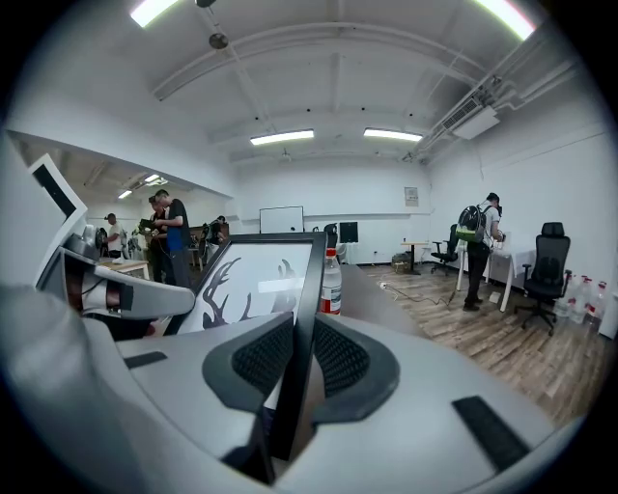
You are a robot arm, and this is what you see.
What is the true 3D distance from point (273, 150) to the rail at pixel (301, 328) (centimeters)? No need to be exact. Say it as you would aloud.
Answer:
Four hundred twenty-three centimetres
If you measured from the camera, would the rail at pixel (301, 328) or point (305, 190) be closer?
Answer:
The rail at pixel (301, 328)
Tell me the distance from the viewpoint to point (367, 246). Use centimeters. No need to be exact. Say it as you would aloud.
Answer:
Three hundred eighty centimetres
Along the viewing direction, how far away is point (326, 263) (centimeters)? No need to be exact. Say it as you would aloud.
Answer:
Forty centimetres
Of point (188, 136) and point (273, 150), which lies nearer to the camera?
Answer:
Point (188, 136)
